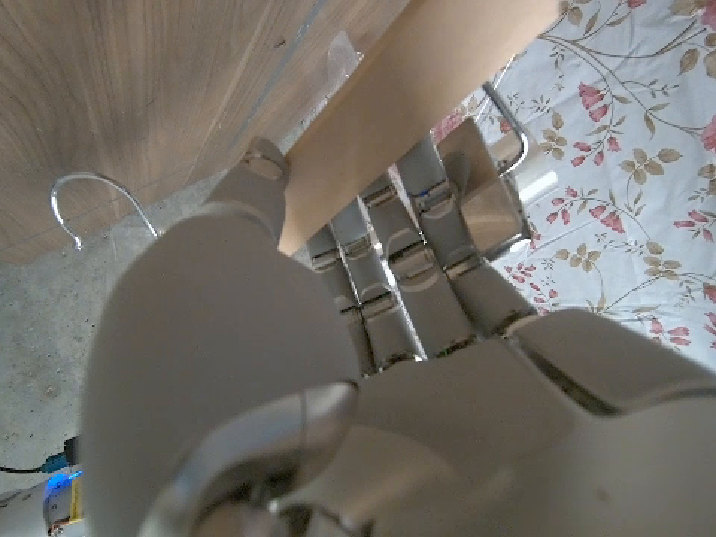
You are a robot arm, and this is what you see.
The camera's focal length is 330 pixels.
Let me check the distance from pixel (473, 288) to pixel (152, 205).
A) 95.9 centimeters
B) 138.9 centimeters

A

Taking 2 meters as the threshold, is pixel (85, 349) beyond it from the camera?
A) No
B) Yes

A

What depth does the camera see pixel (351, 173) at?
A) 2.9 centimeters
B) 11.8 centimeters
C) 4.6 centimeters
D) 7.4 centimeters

B

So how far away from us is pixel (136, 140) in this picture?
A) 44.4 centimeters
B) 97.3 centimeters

A

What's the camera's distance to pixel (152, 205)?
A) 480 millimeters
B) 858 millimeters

B

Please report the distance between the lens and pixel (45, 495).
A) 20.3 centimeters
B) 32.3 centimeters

B

